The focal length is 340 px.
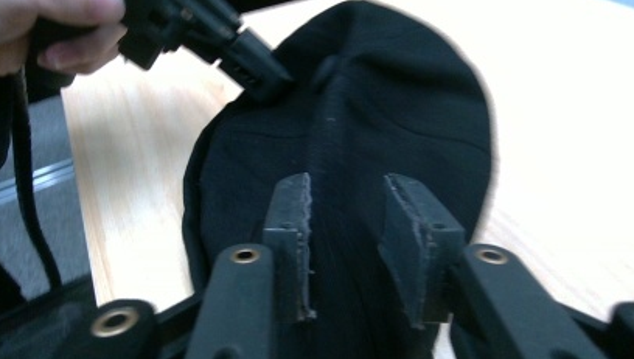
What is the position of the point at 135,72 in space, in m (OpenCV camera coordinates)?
(-0.178, -0.105, 0.331)

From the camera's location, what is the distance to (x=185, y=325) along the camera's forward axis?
0.064 m

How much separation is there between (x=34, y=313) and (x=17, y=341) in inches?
1.40

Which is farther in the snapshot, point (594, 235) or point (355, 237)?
point (594, 235)

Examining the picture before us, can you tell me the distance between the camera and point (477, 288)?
2.40 inches

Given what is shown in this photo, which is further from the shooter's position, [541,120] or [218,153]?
[541,120]

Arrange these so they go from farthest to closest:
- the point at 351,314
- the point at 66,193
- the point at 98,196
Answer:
the point at 66,193 → the point at 98,196 → the point at 351,314

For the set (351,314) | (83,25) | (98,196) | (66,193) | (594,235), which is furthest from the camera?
(66,193)

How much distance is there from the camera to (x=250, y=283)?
62 millimetres

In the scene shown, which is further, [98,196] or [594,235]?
[98,196]

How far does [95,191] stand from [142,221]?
4.8cm

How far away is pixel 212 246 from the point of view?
18.7 cm

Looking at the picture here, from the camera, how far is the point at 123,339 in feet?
0.170

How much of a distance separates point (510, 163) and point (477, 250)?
0.194 m

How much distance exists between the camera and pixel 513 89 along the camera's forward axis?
0.972 feet

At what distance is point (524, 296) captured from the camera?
0.187ft

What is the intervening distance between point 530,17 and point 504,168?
0.911 ft

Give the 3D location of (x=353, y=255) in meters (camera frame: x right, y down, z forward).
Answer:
(0.012, 0.025, 0.109)

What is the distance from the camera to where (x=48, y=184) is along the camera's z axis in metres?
1.211

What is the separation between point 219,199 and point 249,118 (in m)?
0.056

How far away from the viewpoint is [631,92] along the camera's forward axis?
288 mm

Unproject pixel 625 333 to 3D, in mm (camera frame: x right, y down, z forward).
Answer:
(49, 25, 54)
